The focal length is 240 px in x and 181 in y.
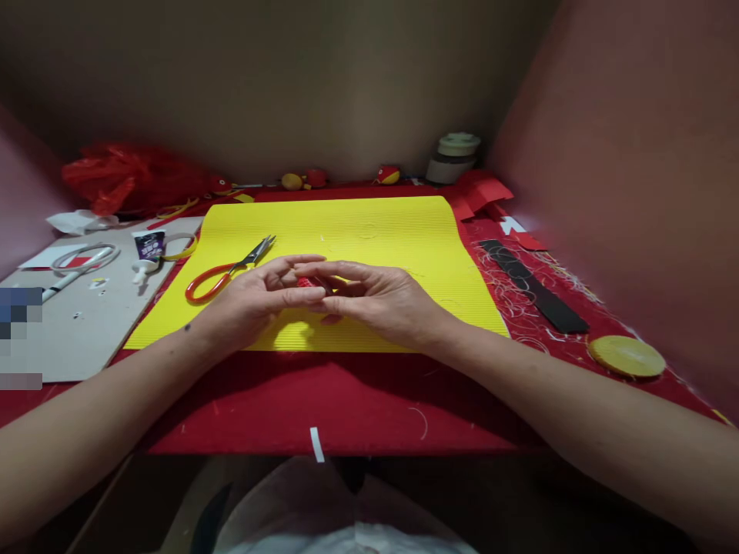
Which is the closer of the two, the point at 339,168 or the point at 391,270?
the point at 391,270

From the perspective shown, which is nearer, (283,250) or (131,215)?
(283,250)

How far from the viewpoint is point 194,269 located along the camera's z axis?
1.009 feet

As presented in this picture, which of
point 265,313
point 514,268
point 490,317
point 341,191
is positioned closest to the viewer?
point 265,313

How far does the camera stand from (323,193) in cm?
48.5

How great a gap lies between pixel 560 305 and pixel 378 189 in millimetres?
391

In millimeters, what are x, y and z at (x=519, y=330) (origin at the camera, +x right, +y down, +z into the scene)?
(145, 71, 267)

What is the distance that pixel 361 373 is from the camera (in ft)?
0.728

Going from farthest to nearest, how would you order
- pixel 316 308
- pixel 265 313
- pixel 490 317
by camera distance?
1. pixel 490 317
2. pixel 316 308
3. pixel 265 313

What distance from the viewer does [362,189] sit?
505 mm

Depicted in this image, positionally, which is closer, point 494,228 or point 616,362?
point 616,362

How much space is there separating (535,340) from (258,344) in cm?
26.5

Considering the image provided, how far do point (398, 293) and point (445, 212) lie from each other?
27.0 cm

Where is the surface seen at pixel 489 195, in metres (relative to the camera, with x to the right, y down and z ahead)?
(0.176, -0.162, 0.398)

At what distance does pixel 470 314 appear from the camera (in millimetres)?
276

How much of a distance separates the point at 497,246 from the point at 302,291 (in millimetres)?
296

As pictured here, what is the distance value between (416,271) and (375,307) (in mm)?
156

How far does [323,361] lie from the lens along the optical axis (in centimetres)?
22.8

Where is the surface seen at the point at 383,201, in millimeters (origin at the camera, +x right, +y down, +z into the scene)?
(20, -158, 394)

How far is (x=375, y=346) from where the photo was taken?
0.715 feet

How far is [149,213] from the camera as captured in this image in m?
0.426

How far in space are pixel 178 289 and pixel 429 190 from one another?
47.4 cm

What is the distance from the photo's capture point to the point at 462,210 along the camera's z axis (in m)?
0.418
